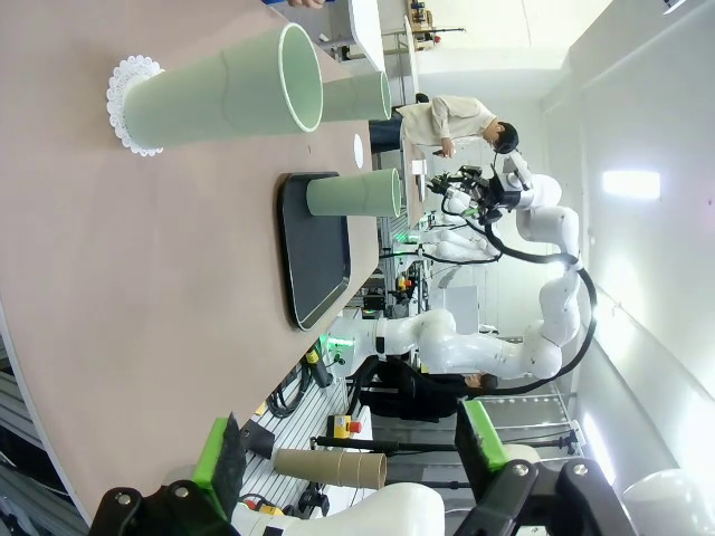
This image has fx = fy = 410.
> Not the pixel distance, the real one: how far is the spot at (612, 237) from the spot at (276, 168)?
~349.9 centimetres
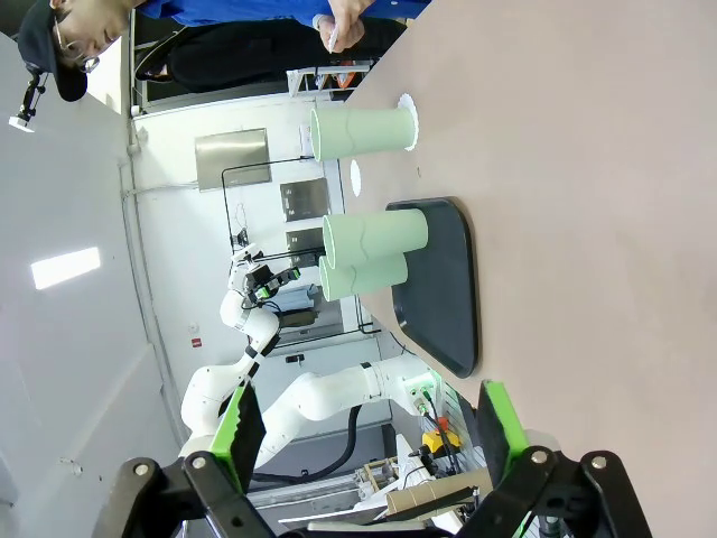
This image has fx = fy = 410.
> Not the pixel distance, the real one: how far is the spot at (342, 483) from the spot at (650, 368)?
~406.2 centimetres
